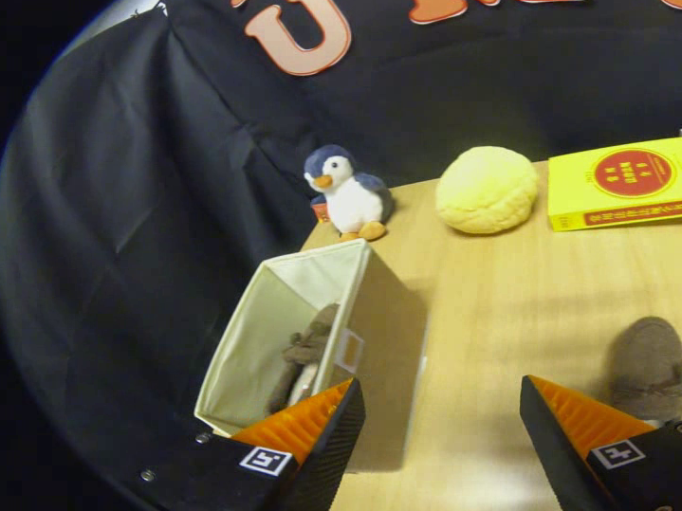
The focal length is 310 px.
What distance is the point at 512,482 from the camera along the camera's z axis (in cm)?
19.8

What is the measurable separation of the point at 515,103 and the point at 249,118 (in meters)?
0.797

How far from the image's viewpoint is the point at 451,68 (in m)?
0.507

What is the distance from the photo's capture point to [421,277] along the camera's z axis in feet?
1.581

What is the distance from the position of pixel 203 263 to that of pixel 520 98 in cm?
96.3

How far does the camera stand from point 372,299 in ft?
1.044

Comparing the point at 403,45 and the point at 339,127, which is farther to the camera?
the point at 339,127

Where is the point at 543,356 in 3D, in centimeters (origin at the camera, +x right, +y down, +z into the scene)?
(21.9, 13.6, 27.8)

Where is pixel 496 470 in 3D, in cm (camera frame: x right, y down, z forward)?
(13.5, 26.0, 21.9)

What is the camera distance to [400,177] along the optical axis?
2.823 ft

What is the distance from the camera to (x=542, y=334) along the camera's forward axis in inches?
11.71

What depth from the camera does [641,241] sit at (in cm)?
26.8

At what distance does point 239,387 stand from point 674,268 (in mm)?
589

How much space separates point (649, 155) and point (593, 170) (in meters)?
0.107

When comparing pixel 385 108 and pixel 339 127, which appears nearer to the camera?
pixel 385 108

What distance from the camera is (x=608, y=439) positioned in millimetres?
54

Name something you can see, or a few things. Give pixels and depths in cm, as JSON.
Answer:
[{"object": "open beige fabric storage box", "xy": [384, 321], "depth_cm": 32.7}, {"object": "penguin plush", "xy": [348, 193], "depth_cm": 59.8}, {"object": "wooden table", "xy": [545, 283], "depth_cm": 33.4}, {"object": "yellow book", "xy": [631, 182], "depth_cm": 28.3}, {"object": "round yellow cushion", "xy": [487, 189], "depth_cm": 38.9}]
